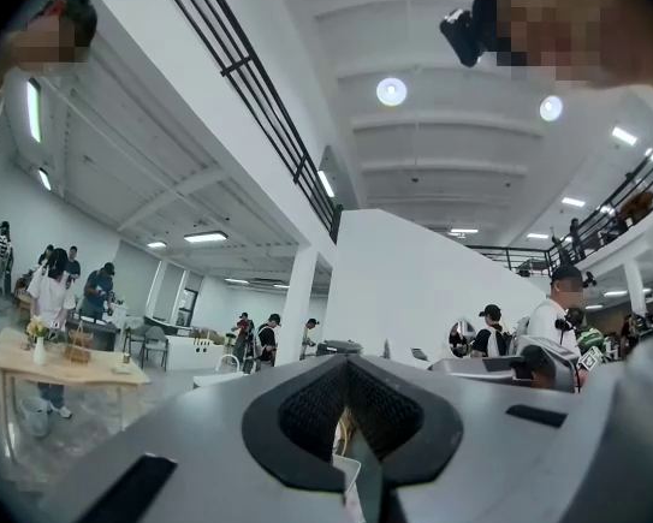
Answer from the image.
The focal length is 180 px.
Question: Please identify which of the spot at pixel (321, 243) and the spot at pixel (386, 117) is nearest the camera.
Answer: The spot at pixel (321, 243).

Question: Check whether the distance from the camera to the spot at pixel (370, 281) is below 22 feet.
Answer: Yep.

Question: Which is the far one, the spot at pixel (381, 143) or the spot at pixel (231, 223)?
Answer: The spot at pixel (381, 143).

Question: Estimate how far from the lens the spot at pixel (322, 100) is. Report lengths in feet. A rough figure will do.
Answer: 9 feet.

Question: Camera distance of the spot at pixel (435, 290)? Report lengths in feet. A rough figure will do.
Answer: 8 feet.

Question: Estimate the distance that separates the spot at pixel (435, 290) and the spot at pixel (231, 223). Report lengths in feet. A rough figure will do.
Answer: 11 feet.

